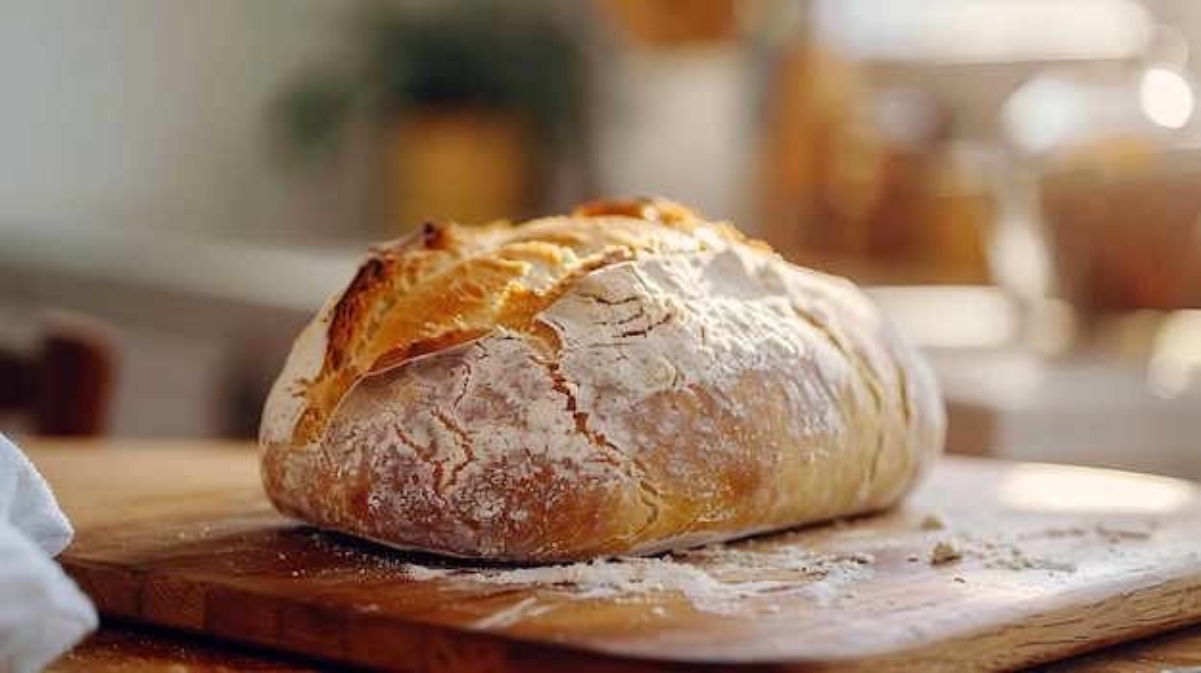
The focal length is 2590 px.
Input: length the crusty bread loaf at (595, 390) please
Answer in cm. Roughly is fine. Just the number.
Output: 23
